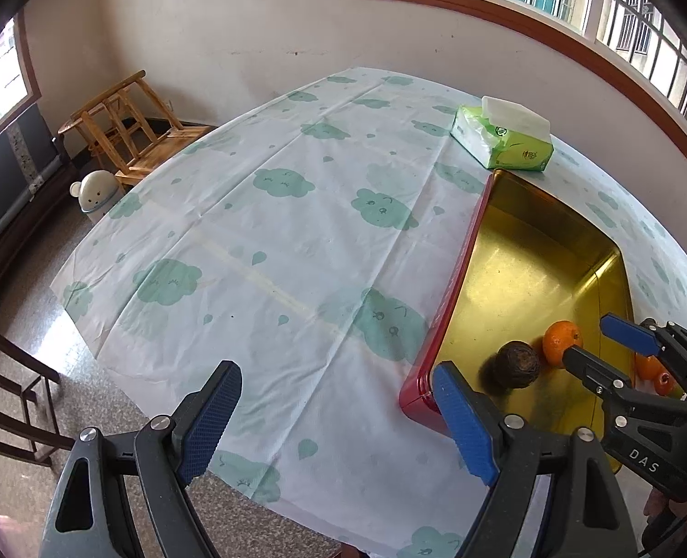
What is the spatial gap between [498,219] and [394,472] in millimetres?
253

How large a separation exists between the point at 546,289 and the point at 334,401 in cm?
21.6

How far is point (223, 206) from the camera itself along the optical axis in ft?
0.833

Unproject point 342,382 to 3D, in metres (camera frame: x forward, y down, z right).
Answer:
(0.169, 0.065, -0.001)

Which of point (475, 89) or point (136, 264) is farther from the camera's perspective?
point (475, 89)

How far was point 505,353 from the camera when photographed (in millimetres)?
162

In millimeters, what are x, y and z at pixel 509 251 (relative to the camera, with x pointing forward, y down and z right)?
(238, -28, 159)

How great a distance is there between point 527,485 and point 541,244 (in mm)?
278

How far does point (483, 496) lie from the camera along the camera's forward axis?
0.411 ft

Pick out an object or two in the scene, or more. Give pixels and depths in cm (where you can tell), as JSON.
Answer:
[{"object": "wooden stool", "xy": [128, 124]}, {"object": "dark fruit", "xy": [517, 364], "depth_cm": 15.5}, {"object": "small white bin", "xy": [96, 195]}]

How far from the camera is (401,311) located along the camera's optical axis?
199mm

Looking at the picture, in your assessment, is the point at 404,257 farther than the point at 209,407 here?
Yes

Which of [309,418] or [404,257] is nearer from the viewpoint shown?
[309,418]

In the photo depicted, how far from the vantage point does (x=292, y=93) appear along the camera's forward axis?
434 mm

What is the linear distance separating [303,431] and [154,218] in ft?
0.830

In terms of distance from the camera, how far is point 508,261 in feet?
0.756

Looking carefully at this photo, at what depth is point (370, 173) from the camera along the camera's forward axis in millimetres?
289

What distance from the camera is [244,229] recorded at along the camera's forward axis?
23.7 cm
